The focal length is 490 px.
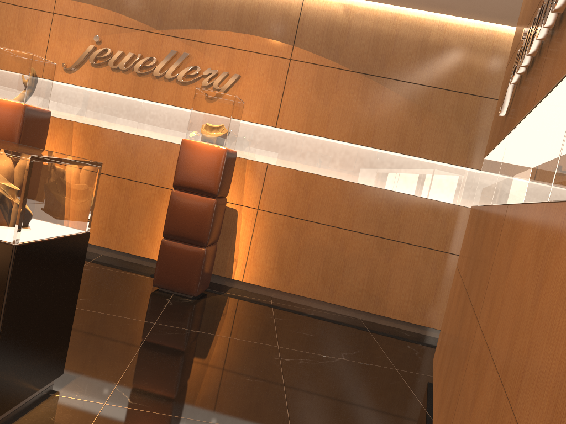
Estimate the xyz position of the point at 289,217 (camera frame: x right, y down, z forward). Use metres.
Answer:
(0.08, 0.06, 5.38)

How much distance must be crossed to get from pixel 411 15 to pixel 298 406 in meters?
4.07

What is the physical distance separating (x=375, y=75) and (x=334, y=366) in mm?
3046

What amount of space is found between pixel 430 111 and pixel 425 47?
26.5 inches

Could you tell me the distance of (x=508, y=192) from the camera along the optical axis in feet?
7.12

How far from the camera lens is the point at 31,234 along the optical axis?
2.10 metres

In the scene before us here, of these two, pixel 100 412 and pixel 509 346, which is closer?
pixel 509 346

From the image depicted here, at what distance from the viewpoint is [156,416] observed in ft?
8.35

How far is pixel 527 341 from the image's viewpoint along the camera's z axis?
46.6 inches

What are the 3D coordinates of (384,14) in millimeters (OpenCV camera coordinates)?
(1066, -2083, 5153)

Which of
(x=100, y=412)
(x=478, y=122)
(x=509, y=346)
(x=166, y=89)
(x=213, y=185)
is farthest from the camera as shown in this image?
(x=166, y=89)

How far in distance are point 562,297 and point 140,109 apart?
5.21m

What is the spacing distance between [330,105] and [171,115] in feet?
5.85

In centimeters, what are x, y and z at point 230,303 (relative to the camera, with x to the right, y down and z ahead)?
(-53, 91, 489)

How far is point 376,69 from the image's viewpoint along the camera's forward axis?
519 centimetres

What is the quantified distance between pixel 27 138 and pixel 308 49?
10.0ft

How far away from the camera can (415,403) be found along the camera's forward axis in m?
3.43

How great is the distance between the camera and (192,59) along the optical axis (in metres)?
5.42

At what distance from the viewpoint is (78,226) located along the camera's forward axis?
2472 millimetres

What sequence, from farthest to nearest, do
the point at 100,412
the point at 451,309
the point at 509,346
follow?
the point at 451,309 > the point at 100,412 > the point at 509,346

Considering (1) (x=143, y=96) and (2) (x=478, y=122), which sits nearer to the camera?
(2) (x=478, y=122)

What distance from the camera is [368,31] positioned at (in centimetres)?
518

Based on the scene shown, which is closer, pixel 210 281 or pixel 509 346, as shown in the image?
pixel 509 346
